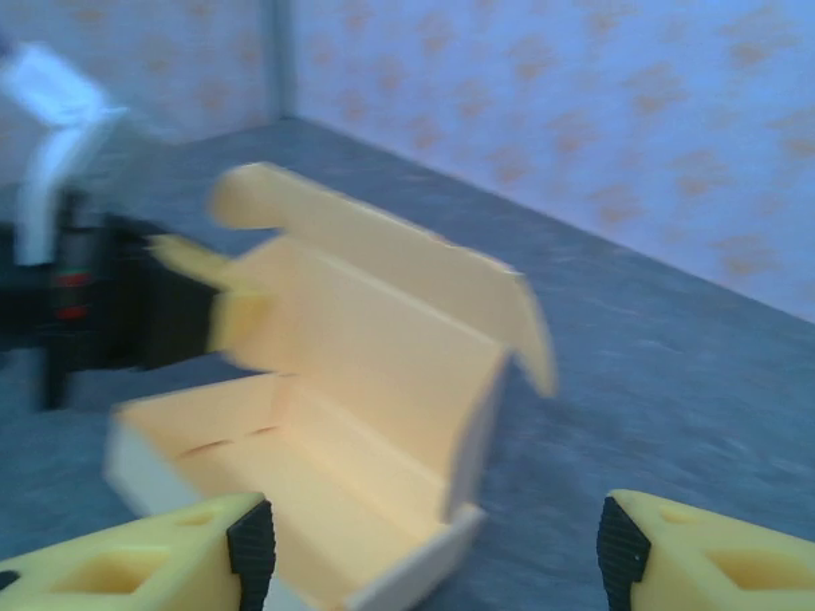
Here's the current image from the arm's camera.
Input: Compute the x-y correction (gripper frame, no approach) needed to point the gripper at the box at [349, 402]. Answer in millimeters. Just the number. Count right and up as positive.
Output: -49, -101
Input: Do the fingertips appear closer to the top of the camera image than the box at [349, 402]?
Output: no
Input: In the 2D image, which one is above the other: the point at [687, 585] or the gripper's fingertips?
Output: the gripper's fingertips
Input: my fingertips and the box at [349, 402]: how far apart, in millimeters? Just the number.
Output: 210
